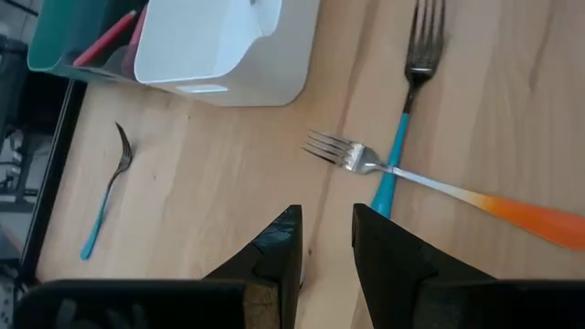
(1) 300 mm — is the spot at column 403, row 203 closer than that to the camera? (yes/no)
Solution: Yes.
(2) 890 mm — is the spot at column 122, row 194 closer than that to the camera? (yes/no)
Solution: Yes.
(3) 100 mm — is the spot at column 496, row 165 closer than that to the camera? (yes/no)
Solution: No.
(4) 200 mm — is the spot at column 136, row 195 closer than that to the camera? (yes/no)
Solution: No.
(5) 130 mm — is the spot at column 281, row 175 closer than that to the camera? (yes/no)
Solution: No.
